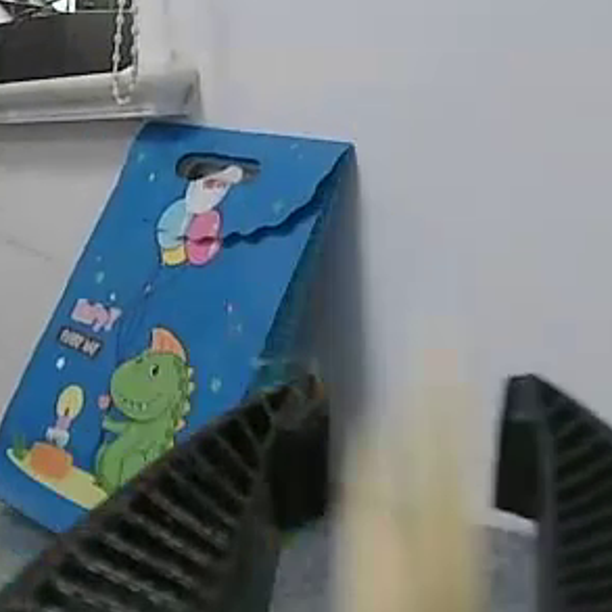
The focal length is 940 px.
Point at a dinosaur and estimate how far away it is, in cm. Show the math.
Location: (151, 383)
Edge pixels: (96, 457), (185, 363)
Apparent size = sqrt((185 - 96)**2 + (457 - 363)**2) = 129 px
True size ~ 7.8 cm
Distance from the camera = focal length * true size / apparent size = 940 * 7.8 / 129 = 56.8 cm
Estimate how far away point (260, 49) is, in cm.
60.1
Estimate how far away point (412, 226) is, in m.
0.547
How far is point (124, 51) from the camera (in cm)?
67.2
